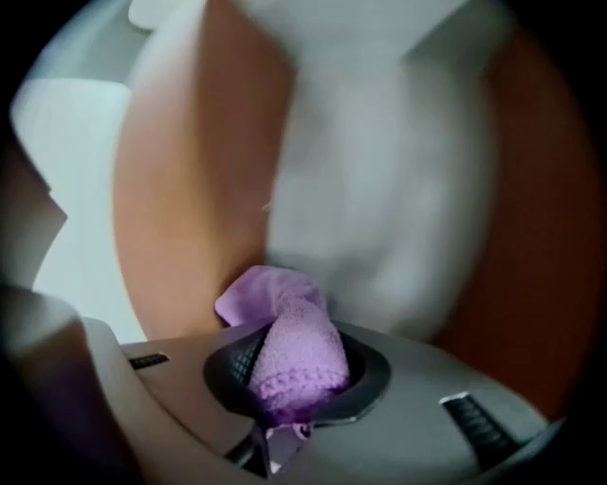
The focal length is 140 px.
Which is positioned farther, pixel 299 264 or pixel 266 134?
pixel 299 264

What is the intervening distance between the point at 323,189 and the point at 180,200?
0.113 m

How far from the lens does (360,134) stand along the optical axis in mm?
109

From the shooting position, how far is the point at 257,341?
0.230 feet

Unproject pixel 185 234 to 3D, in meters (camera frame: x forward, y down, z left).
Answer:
(0.077, -0.004, 0.077)

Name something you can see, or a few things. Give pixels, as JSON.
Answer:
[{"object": "purple cloth", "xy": [290, 336]}]

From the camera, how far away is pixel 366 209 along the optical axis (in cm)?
12.0

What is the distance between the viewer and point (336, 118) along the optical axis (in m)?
0.112

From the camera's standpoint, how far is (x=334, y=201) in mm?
127

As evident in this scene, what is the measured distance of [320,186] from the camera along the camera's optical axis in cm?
12.9

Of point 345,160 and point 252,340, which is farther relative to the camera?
point 345,160

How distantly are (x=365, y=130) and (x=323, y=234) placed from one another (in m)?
0.108

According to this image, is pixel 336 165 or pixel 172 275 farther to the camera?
pixel 336 165

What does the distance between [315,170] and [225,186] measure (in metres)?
0.081

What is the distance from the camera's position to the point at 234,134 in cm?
8.4

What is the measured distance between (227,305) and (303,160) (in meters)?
0.155

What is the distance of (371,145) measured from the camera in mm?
109

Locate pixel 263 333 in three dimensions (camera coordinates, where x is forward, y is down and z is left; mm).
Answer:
(77, 58, 25)
